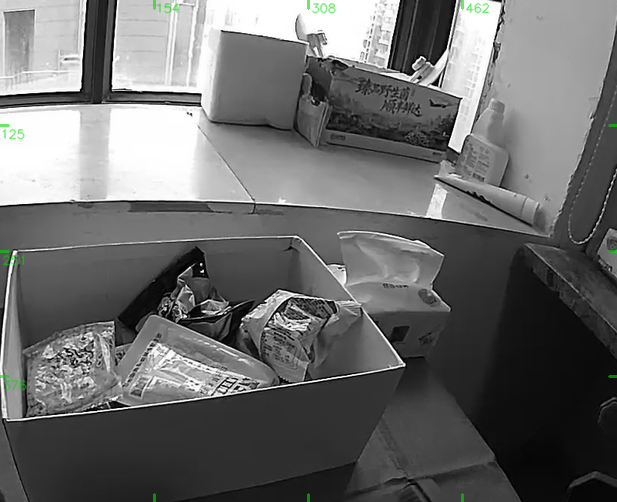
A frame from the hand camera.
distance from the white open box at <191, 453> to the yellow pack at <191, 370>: 0.079 m
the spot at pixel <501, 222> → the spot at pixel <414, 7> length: 0.628 m
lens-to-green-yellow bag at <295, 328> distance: 0.382 m
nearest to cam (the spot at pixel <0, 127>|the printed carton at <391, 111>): the spot at pixel <0, 127>
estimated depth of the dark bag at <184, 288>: 0.419 m
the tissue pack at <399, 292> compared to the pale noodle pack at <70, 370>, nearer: the pale noodle pack
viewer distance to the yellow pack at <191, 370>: 0.357 m
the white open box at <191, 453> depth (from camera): 0.292 m
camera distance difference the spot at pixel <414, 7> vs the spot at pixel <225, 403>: 0.768 m
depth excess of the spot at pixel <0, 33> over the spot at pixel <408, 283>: 0.215 m
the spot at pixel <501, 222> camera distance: 0.746 m
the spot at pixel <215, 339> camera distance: 0.405 m
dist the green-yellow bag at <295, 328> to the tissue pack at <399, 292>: 0.191 m
